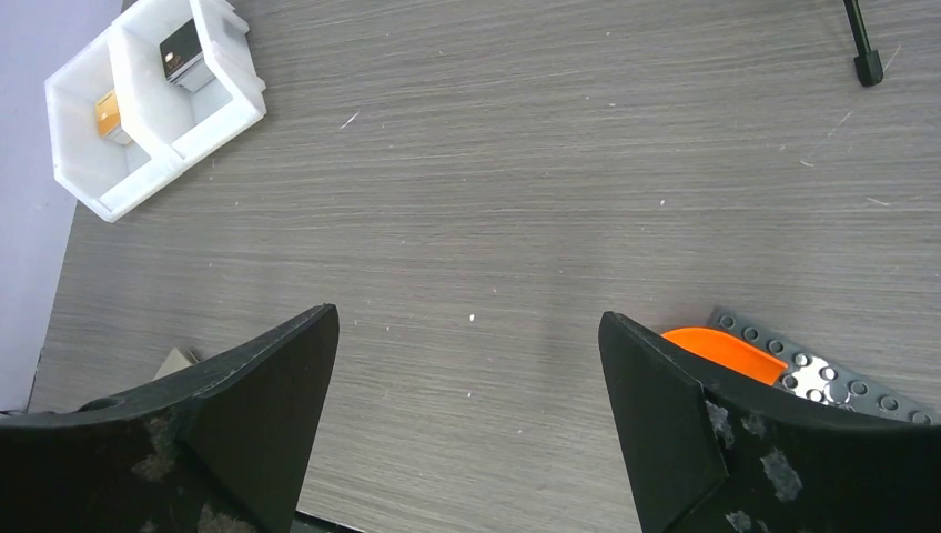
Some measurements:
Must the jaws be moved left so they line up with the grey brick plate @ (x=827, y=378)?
no
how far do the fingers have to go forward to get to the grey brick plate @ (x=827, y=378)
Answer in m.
0.053 m
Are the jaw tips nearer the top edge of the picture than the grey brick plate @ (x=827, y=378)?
yes
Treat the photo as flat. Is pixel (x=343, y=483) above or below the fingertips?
below
